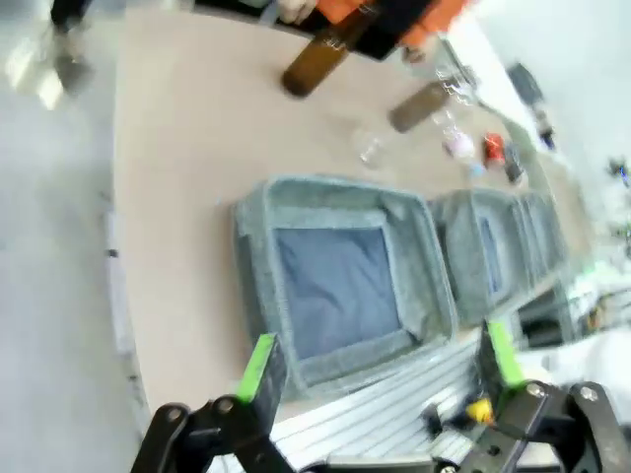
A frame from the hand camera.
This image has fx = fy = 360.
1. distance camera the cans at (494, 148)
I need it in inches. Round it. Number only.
34
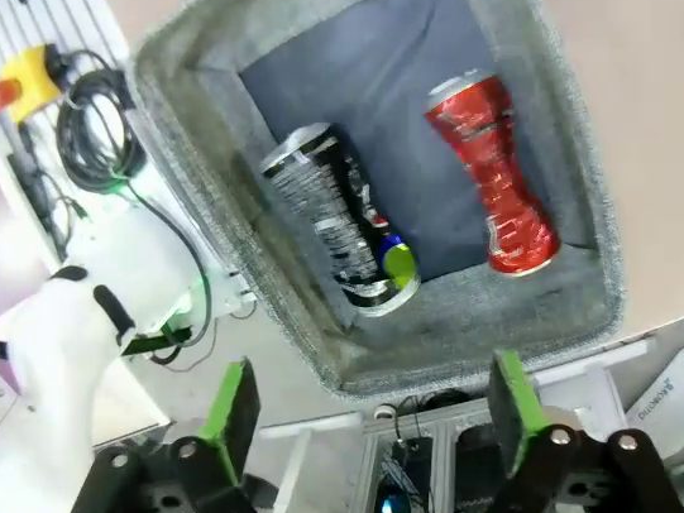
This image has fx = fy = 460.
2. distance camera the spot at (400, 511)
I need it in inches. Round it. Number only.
49
